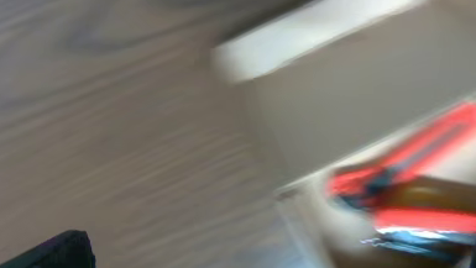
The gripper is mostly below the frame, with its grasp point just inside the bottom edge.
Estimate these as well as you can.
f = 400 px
How far are the fingers' ends from the light-tan cardboard box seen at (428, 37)?
Approximately 27.6 cm
